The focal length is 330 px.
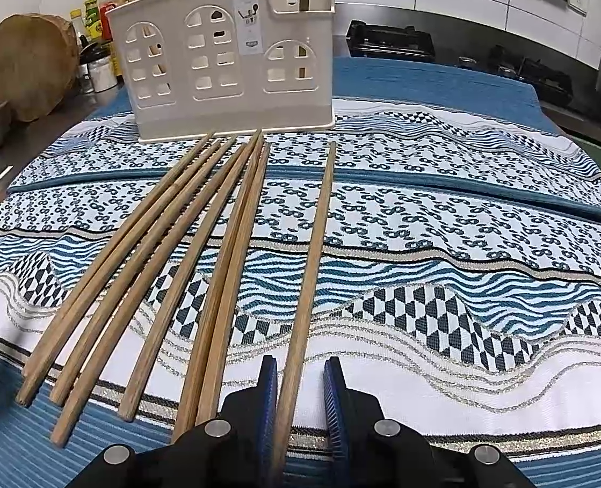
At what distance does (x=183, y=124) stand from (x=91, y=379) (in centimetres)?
23.3

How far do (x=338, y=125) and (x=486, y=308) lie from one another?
0.683ft

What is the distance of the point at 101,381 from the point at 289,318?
3.70 inches

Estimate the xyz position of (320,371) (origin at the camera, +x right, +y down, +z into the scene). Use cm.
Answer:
(0.8, 5.1, 12.7)

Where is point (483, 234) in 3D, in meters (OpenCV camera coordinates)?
(0.111, -0.009, 0.180)

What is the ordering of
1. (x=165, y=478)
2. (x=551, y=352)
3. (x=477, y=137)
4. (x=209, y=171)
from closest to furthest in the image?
1. (x=165, y=478)
2. (x=551, y=352)
3. (x=209, y=171)
4. (x=477, y=137)

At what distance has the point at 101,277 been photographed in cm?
16.5

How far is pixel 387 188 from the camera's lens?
0.705ft

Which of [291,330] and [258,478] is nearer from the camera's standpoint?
[258,478]

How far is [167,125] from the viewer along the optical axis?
0.280m

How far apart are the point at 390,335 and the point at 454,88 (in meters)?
0.381

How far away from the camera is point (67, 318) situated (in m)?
0.144

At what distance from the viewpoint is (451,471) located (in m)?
0.056

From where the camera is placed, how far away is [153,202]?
214 millimetres

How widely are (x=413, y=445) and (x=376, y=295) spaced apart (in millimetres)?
93

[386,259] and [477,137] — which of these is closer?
[386,259]

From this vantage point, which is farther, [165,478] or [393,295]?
[393,295]

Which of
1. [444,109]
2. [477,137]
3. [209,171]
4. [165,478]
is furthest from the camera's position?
[444,109]

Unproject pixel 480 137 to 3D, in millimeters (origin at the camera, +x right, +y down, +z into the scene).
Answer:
(172, -107, 275)

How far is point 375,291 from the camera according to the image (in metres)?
0.155

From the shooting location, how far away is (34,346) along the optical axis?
135mm

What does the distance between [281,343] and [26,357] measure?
0.147 metres

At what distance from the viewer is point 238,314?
0.485 feet
